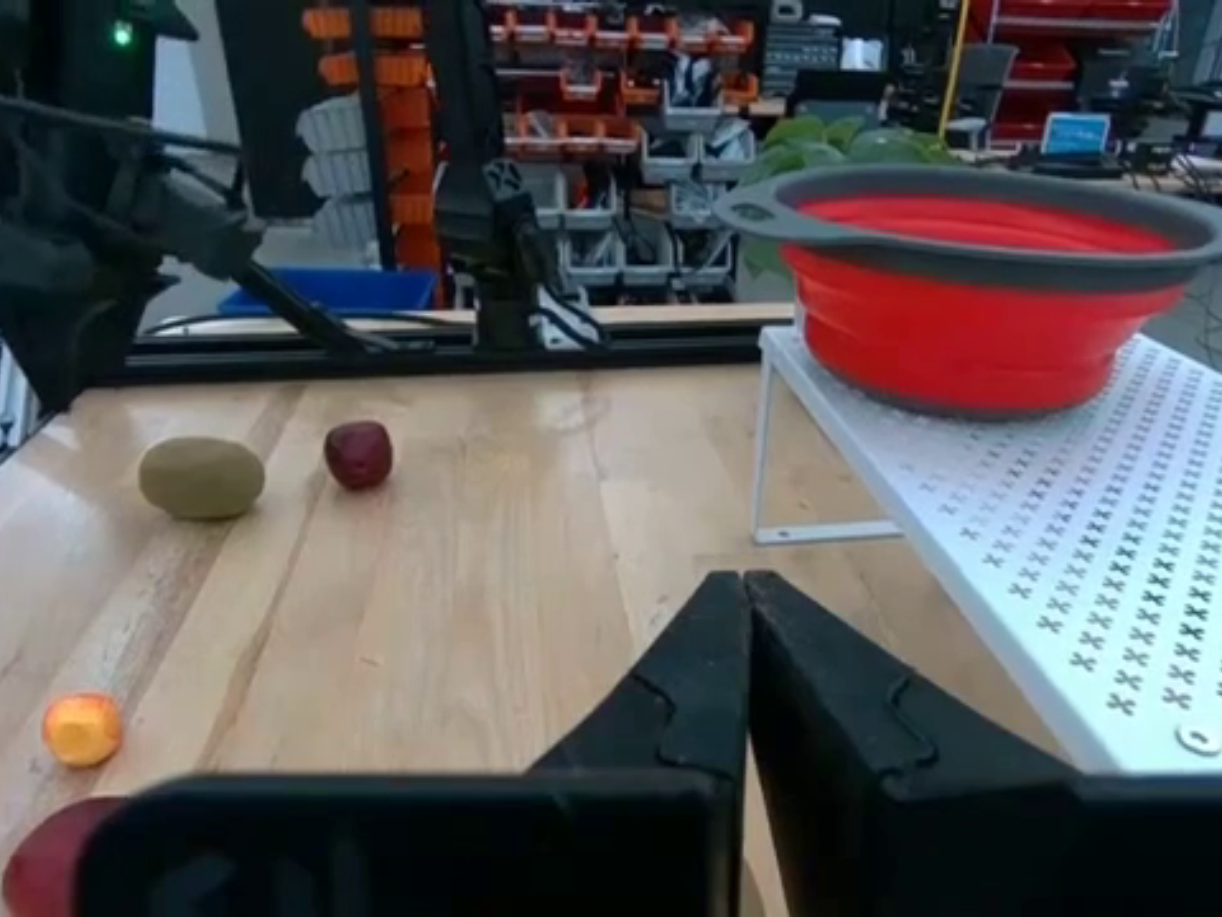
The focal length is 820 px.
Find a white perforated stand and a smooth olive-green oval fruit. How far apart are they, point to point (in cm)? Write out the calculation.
White perforated stand: at (1200, 564), depth ≈ 26.1 cm
Smooth olive-green oval fruit: at (199, 469), depth ≈ 50.1 cm
Difference in the image plane ≈ 45.7 cm
Depth difference = 50.1 − 26.1 = 24.0 cm
Total distance = √(difference in the image plane² + depth difference²) = √(45.7² + 24.0²) = 51.6 cm
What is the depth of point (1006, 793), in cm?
4.0
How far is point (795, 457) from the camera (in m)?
0.618
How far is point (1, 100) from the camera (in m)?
0.361
